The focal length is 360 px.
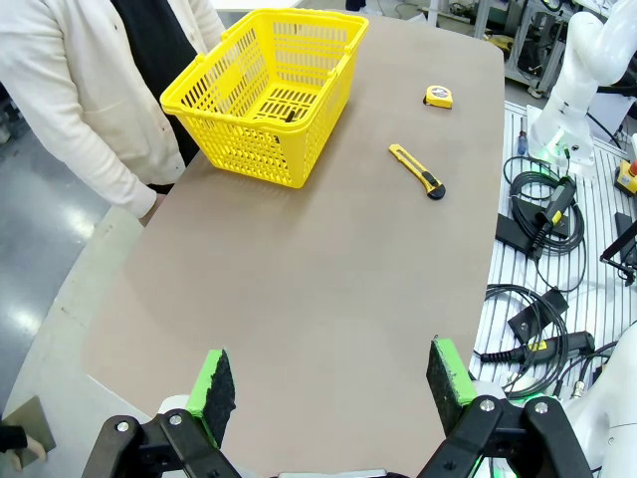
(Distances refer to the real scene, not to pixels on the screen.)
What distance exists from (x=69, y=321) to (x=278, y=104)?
4.900ft

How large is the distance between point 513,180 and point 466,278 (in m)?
0.428

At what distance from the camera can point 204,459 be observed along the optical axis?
7.5 cm

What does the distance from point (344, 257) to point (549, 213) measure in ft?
1.685

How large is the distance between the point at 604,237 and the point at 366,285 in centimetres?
68.8

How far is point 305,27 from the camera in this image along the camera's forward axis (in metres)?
0.653

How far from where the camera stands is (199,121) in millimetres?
520

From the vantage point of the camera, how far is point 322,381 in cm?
48.1

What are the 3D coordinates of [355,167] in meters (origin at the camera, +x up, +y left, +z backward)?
(0.139, -0.073, -0.659)

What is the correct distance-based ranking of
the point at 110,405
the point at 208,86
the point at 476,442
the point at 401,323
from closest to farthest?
the point at 476,442
the point at 401,323
the point at 208,86
the point at 110,405

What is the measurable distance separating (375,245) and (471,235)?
0.557 ft

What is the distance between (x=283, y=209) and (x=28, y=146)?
114.15 inches

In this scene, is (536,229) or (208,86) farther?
(536,229)

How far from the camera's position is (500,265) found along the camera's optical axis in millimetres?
704

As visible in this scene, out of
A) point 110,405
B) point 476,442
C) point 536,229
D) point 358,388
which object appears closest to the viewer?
point 476,442

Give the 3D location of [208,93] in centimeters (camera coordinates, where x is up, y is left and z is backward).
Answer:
(27.1, 19.6, -59.7)

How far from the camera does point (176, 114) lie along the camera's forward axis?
0.507m

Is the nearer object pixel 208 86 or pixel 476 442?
pixel 476 442

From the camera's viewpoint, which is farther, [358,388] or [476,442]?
[358,388]

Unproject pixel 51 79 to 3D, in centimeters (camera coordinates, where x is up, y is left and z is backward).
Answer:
(26.0, 42.3, -41.9)

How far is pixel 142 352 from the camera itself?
509 millimetres

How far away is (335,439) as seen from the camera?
0.440m

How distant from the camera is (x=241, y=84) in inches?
26.80
